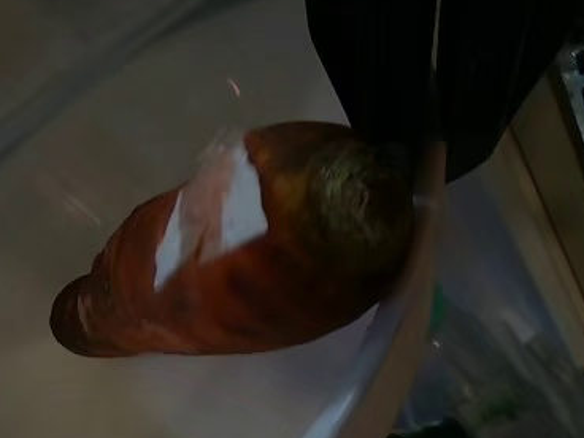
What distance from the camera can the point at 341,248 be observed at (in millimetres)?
84

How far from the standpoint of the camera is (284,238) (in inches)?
3.28

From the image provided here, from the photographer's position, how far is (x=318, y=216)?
0.267ft

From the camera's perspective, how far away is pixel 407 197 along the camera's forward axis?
0.286 ft

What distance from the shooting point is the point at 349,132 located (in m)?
0.089

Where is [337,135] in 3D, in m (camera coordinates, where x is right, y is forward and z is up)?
(0.006, 0.088, 0.011)

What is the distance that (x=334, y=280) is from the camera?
8.8cm

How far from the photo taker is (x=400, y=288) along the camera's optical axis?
0.091 metres

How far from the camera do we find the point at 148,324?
127mm

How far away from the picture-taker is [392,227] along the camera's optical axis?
85 millimetres
